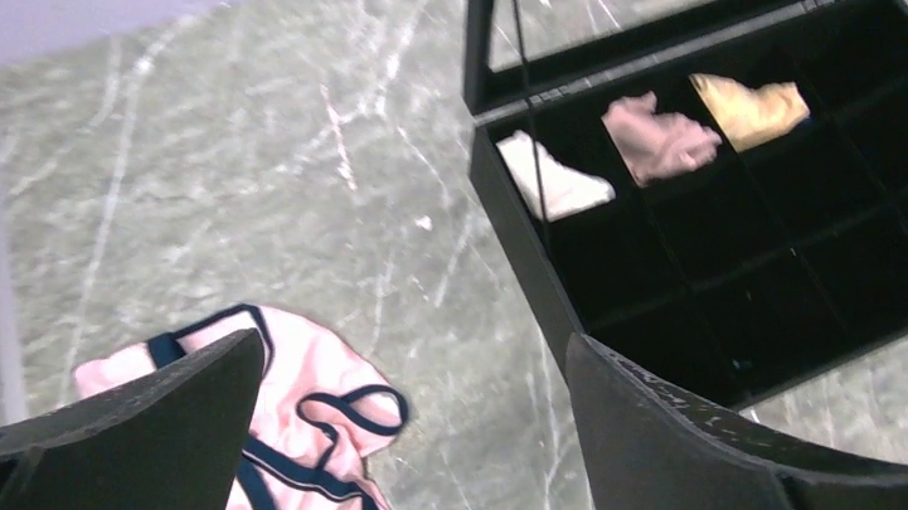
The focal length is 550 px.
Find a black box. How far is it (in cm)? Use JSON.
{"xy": [753, 270], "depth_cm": 38.2}
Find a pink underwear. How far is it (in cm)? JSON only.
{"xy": [665, 144], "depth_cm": 40.6}
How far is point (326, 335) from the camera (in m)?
0.40
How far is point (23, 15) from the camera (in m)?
0.45
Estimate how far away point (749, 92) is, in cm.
44.2
